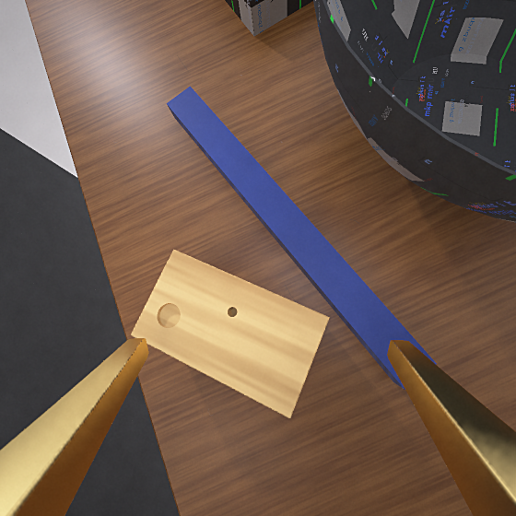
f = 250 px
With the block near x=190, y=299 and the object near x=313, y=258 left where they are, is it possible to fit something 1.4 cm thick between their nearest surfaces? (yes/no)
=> No.
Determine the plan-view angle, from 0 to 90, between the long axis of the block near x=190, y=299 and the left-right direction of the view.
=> Approximately 24 deg.
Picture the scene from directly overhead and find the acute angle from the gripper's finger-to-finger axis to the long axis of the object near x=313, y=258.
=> Approximately 52 deg.
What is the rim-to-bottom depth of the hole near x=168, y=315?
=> Approximately 0.3 cm.
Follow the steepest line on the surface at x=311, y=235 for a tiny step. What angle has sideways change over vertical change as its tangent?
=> Approximately 90 deg.
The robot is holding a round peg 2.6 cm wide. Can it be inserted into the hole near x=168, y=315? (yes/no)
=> No.
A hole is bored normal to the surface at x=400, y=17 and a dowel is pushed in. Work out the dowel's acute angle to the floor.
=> Approximately 42 deg.
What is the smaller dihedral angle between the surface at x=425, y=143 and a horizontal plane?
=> Approximately 81 deg.
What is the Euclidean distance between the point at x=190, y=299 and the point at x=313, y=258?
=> Approximately 7.7 cm.
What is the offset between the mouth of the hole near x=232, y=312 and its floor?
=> Approximately 1.0 cm.
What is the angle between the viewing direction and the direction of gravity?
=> Approximately 13 deg.
